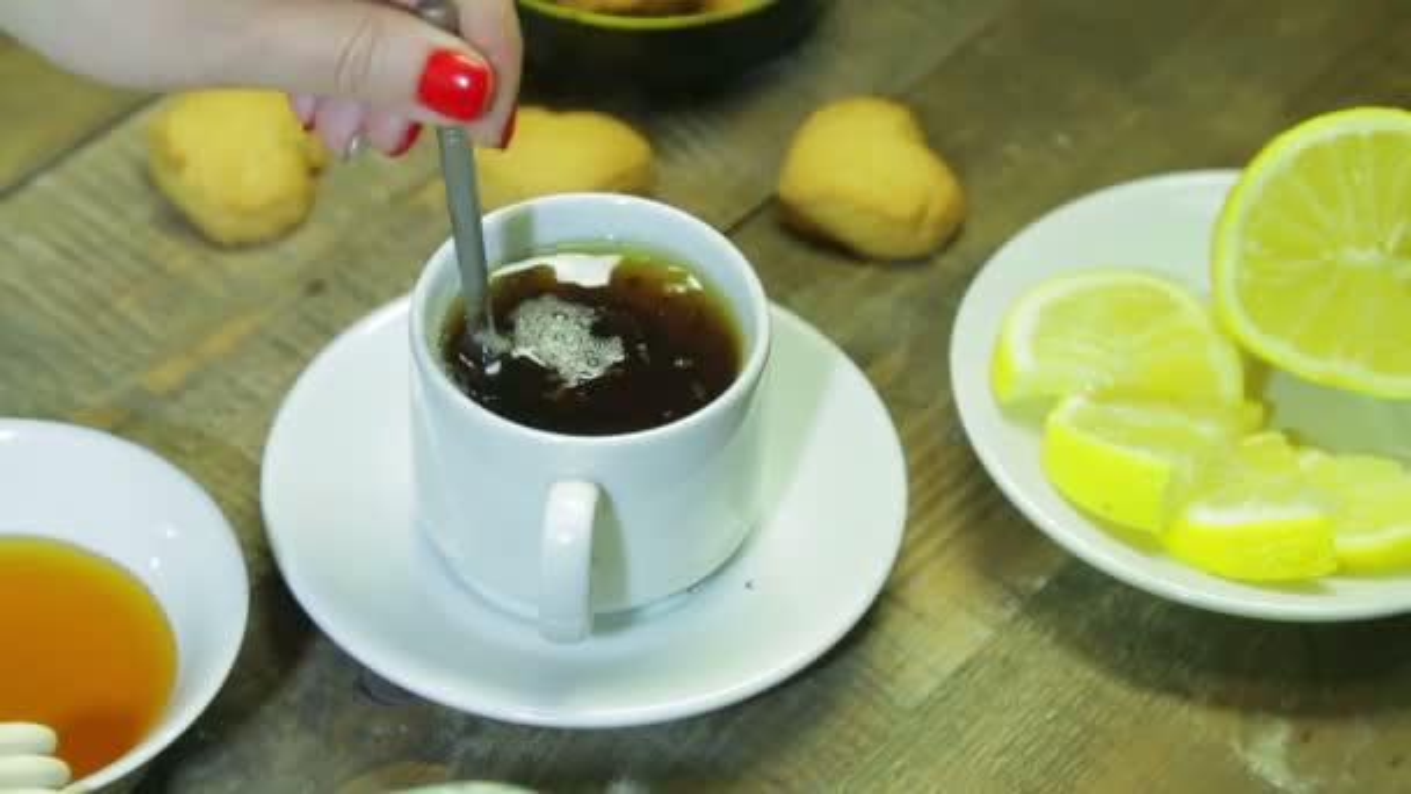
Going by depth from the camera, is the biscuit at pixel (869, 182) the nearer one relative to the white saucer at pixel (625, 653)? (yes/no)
No

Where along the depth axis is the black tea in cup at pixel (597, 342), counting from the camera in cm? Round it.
59

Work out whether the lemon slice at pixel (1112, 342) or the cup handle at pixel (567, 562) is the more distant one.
lemon slice

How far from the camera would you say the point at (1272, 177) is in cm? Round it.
65

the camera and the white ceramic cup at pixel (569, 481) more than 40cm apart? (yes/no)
Yes

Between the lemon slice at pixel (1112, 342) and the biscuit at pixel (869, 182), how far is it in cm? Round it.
9

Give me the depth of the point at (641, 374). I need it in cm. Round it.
59

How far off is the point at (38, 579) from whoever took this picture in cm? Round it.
60

